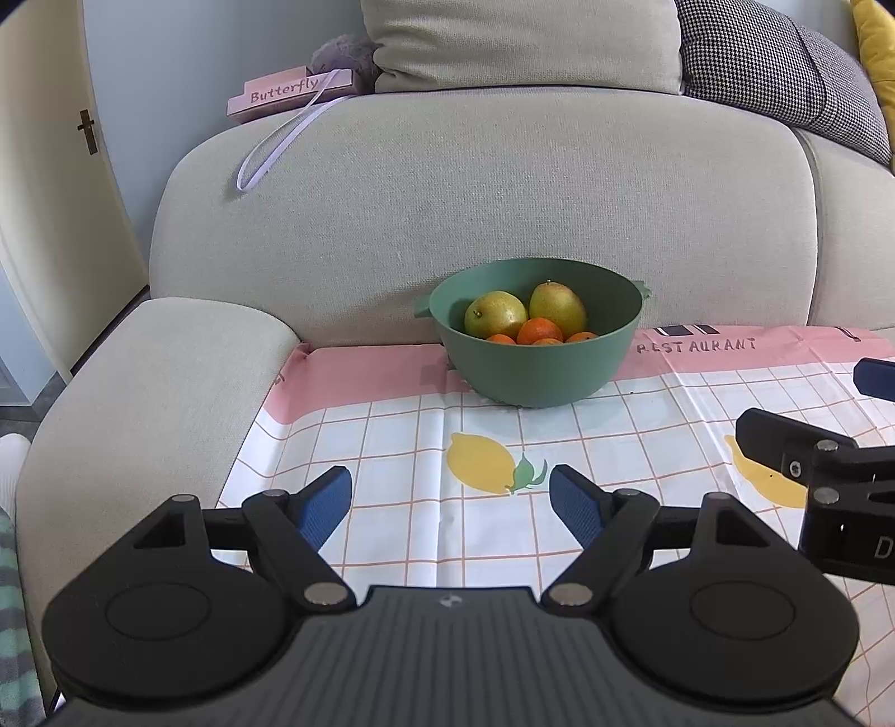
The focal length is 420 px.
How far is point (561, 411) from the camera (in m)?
0.35
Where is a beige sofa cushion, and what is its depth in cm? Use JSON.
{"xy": [436, 43], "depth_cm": 37.7}
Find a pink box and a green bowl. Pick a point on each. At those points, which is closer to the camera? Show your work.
Pink box: at (287, 89), depth ≈ 43.4 cm
Green bowl: at (510, 374), depth ≈ 31.6 cm
Compare the depths: 31.6 < 43.4
Closer to the camera: green bowl
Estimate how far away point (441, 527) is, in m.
0.28
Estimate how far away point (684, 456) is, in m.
0.29
